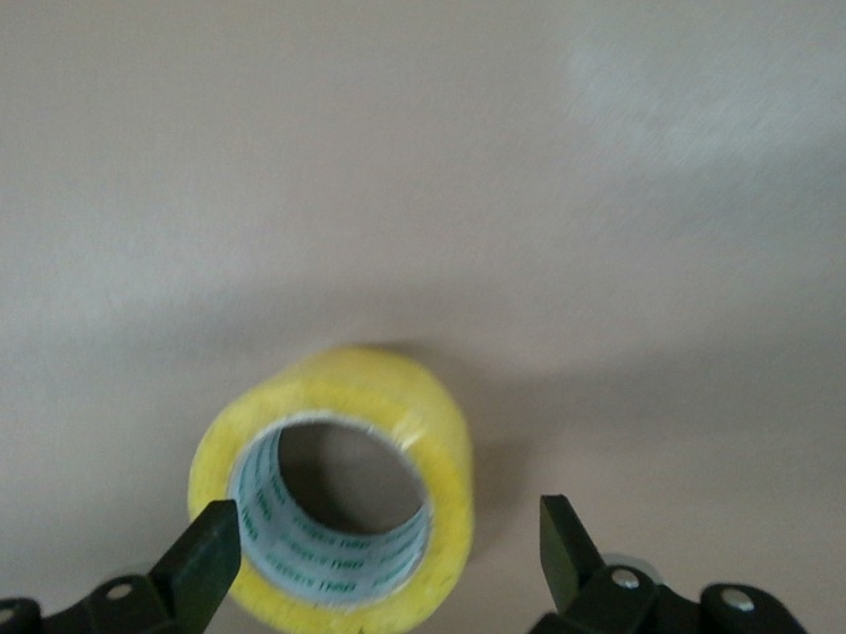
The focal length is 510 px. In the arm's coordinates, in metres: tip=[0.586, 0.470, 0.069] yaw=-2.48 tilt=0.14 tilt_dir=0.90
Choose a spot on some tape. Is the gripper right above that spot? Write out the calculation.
Tape: pixel (398, 423)
Going straight down, the gripper lands at: (420, 429)
Error right in the image: about 0.000 m
Error up in the image: about 0.023 m
Image right, in the arm's axes = (cos(yaw), sin(yaw)) = (cos(-2.48), sin(-2.48)) = (-0.789, -0.614)
Image up, in the arm's axes = (-sin(yaw), cos(yaw)) = (0.614, -0.789)
Move = error right * image right + error up * image up = 0.000 * (-0.789, -0.614) + 0.023 * (0.614, -0.789) = (0.014, -0.018) m
Target = tip + move = (0.586, 0.470) + (0.014, -0.018) = (0.600, 0.452) m
Length of the move = sqrt(0.014^2 + (-0.018)^2) = 0.023 m
Lined up (within 0.02 m)? 0.023 >= 0.02, so no
